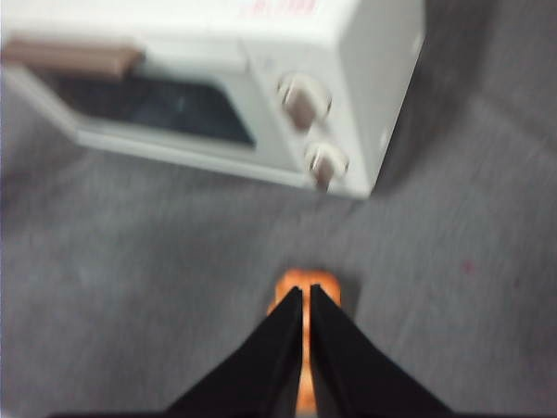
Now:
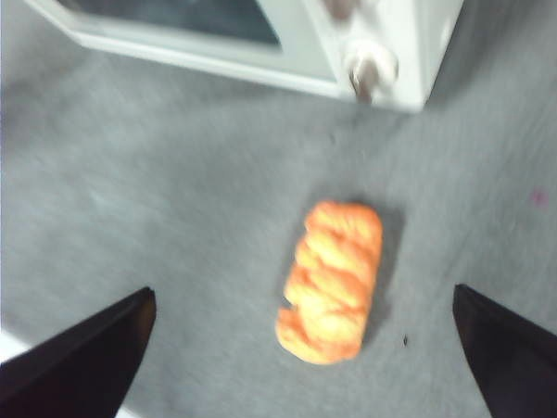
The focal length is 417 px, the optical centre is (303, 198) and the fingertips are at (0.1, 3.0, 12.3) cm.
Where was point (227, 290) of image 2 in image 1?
[202, 354]
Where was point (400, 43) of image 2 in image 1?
[347, 145]
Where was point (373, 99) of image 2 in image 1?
[329, 187]
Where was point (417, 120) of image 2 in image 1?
[368, 206]
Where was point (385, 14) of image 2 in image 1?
[334, 125]
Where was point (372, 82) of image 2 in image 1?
[327, 174]
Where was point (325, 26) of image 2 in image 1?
[291, 131]
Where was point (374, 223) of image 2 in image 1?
[334, 288]
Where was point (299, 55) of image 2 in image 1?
[270, 152]
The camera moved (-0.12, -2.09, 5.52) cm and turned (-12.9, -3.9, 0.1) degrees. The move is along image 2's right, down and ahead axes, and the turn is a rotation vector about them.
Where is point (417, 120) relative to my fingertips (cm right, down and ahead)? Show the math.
Match in image 1: (368, 206)
Lens distortion: small
Corrected for the turn = (368, 206) rotated by (12.9, 3.9, -0.1) degrees = (399, 110)
Disparity in x = 399 - 417 = -18 px
Pixels from centre = 399 - 303 = 96 px
Depth = (focal length × move right - pixels from centre × move ahead) / disparity = (417 × (-0.12) - 96 × 5.52) / (-18) = (-50.04 - 529.92) / (-18) = -579.96 / (-18) = 32.2 cm
Right of the camera = (x - centre x) × depth / focal length = (417 - 303) × 32.2 / 417 = 8.8 cm
Down from the camera = (y - centre y) × depth / focal length = (120 - 198) × 32.2 / 417 = -6.0 cm
From the fingertips = (right, down, depth) - fingertips = (8.8, -6.0, 32.2) - (0.1, 3.0, 12.3) = (8.7, -9.0, 19.9) cm
Between the fingers? no
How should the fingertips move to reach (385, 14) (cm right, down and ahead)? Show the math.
Match in image 1: (334, 125)
Lens distortion: small
Corrected for the turn = (334, 125) rotated by (12.9, 3.9, -0.1) degrees = (366, 21)
Disparity in x = 366 - 385 = -19 px
Pixels from centre = 366 - 303 = 63 px
Depth = (focal length × move right - pixels from centre × move ahead) / disparity = (417 × (-0.12) - 63 × 5.52) / (-19) = (-50.04 - 347.76) / (-19) = -397.8 / (-19) = 20.9 cm
Right of the camera = (x - centre x) × depth / focal length = (385 - 303) × 20.9 / 417 = 4.1 cm
Down from the camera = (y - centre y) × depth / focal length = (14 - 198) × 20.9 / 417 = -9.2 cm
From the fingertips = (right, down, depth) - fingertips = (4.1, -9.2, 20.9) - (0.1, 3.0, 12.3) = (4.0, -12.2, 8.6) cm
Between the fingers? no
